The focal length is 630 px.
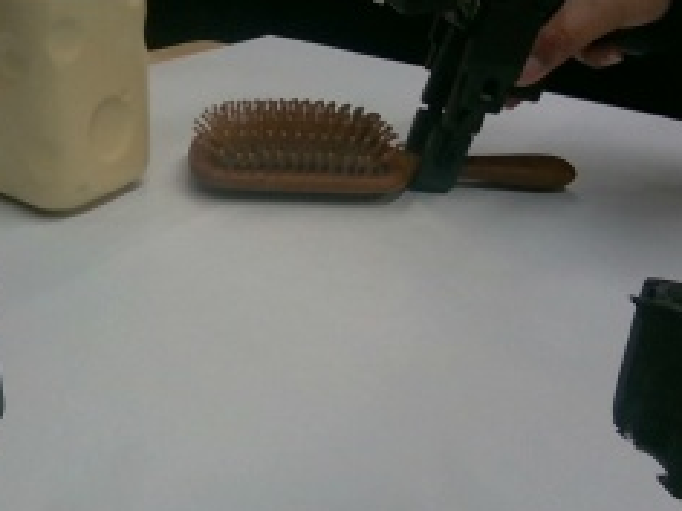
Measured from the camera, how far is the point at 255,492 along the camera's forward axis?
0.613 ft

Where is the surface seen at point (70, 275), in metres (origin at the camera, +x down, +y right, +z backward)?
(0.009, -0.122, -0.270)

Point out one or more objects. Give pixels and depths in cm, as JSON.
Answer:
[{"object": "cup", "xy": [47, 88], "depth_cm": 27.7}, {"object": "brush", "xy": [296, 151], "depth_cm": 36.3}]

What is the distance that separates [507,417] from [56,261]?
0.205 metres

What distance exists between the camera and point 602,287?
1.066 ft

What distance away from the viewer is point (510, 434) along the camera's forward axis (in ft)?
0.744

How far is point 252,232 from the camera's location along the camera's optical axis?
1.074 ft

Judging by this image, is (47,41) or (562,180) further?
(562,180)

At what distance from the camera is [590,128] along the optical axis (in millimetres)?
550

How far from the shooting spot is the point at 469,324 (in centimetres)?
28.1

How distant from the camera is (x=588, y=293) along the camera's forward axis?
0.318 metres

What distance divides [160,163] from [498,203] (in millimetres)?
210

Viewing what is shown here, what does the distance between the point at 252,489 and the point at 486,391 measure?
10.0cm

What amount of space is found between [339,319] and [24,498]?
142mm

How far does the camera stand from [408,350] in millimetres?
259

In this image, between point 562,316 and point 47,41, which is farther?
point 562,316

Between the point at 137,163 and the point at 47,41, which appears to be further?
the point at 137,163

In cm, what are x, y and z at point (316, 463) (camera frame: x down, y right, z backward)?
(6.7, -0.8, -20.1)
